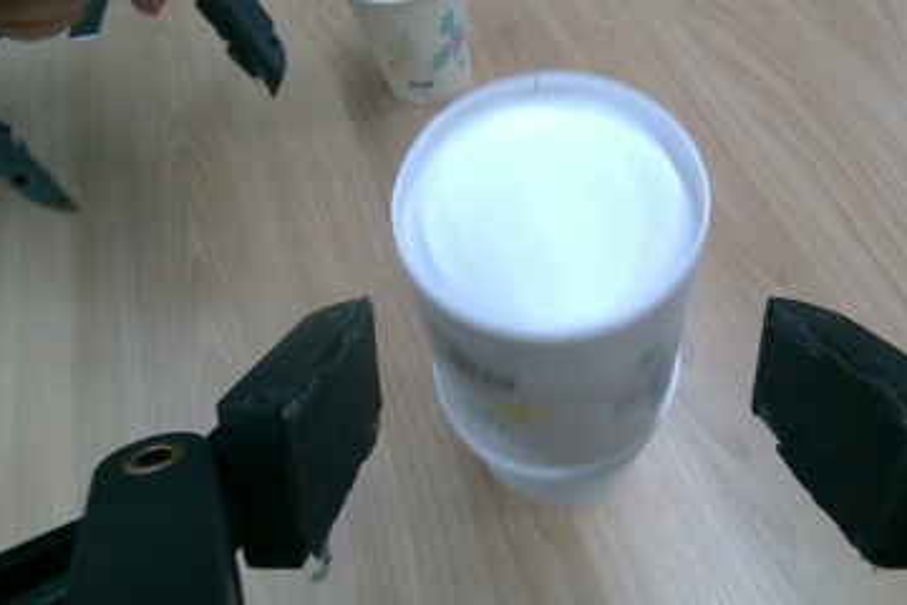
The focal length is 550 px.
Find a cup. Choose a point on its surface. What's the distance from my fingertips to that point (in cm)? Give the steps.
Where the fingertips would meet: at (566, 334), depth ≈ 11.2 cm
Cup: at (414, 31), depth ≈ 28.7 cm
Ahead = object depth - fingertip depth = 28.7 - 11.2 = 17.5 cm
Right of the fingertips ≈ -6.6 cm
Down from the fingertips ≈ -14.9 cm
Straight-line distance = √(ahead² + right² + down²) = √(17.5² + (-6.6)² + (-14.9)²) = 23.9 cm
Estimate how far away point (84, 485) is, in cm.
25.8
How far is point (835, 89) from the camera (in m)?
0.324
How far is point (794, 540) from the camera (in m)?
0.226
